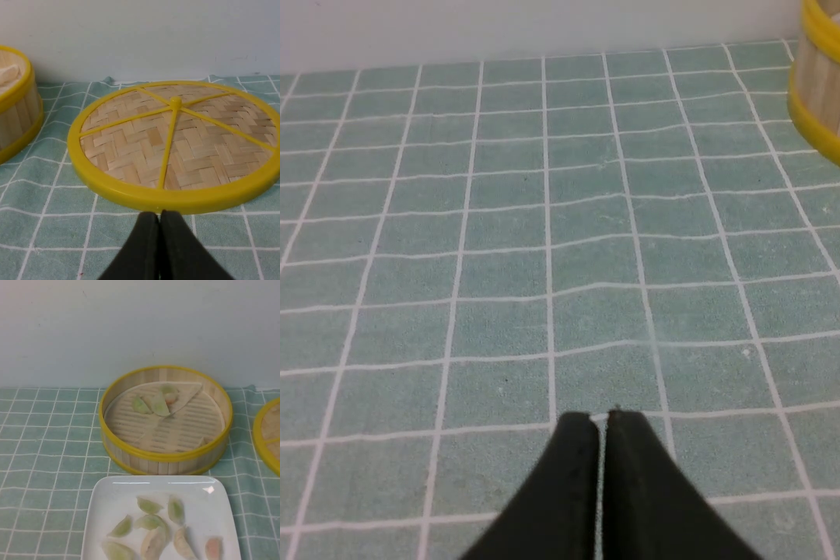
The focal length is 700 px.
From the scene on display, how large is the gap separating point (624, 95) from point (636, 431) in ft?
1.422

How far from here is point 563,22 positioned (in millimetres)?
548

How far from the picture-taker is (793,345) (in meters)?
0.314

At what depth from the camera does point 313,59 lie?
0.559 m

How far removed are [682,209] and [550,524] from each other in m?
0.333

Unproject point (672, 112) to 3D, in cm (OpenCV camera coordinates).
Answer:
(7.8, -11.6, 48.4)

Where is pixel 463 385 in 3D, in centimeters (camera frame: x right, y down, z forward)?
(-4.2, 4.6, 30.9)

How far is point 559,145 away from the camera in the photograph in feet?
1.515

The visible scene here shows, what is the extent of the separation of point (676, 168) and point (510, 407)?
8.05 inches

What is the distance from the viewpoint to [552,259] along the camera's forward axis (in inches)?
14.62

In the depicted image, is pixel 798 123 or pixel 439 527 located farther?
pixel 798 123

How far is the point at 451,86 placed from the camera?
535 mm

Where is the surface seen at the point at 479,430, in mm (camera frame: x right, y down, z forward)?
(-33, 62, 290)

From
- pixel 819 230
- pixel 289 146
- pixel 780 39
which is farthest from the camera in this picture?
pixel 780 39

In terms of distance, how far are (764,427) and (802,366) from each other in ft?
0.128

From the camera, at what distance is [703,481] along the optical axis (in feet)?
0.867

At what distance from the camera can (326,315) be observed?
0.351 meters

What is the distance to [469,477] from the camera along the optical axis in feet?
0.897

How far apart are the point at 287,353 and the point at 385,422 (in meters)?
0.068

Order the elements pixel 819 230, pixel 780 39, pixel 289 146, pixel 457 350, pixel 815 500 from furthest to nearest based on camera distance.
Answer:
1. pixel 780 39
2. pixel 289 146
3. pixel 819 230
4. pixel 457 350
5. pixel 815 500

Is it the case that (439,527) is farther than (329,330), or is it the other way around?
(329,330)

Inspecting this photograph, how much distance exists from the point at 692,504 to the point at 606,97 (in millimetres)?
452

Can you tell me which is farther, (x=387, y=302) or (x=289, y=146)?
(x=289, y=146)
